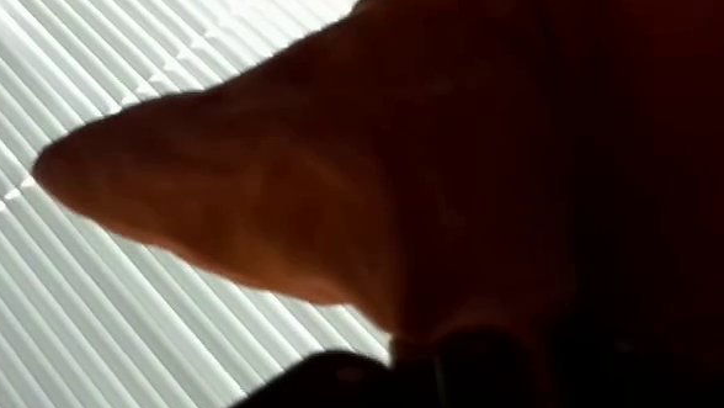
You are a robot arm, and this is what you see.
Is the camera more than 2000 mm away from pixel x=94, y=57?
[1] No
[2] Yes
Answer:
1
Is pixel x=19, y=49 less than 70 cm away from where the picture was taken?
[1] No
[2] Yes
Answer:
1
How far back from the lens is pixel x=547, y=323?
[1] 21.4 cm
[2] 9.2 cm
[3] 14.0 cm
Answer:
3
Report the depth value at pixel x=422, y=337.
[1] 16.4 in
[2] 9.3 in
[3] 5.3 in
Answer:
3
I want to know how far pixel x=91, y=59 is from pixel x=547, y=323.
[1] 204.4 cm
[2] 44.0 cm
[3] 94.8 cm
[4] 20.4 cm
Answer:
3
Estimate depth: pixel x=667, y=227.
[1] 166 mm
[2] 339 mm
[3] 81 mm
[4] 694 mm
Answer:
1
